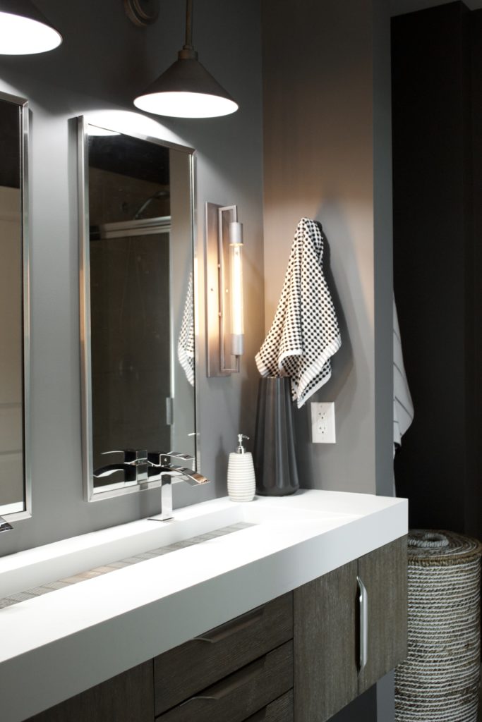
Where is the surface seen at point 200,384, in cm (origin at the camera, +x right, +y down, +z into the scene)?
(-12, 7, 234)

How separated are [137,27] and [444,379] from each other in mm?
1796

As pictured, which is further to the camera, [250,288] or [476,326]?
[476,326]

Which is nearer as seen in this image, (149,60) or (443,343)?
(149,60)

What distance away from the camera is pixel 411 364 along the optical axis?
3289mm

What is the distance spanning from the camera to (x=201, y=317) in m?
2.35

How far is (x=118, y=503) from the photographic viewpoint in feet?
6.66

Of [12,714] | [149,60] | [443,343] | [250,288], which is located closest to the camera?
[12,714]

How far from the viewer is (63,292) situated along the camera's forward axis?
6.14ft

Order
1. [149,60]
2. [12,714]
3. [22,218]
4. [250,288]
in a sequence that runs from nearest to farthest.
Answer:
[12,714] → [22,218] → [149,60] → [250,288]

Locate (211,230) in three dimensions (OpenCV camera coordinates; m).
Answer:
(-0.09, -0.38, 2.37)

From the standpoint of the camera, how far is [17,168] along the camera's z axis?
1.75m

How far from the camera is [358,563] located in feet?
6.81

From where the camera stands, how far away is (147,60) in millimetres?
2148

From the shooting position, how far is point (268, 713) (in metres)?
1.74

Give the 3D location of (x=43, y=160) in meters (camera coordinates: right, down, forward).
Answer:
(-0.44, -0.45, 1.82)

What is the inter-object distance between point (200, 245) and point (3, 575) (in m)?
1.11

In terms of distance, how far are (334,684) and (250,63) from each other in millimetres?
1831

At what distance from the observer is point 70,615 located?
4.52ft

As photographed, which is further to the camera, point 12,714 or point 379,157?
point 379,157

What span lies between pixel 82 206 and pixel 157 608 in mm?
944

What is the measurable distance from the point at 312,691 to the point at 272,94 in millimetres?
1757

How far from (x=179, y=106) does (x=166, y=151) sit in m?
0.18
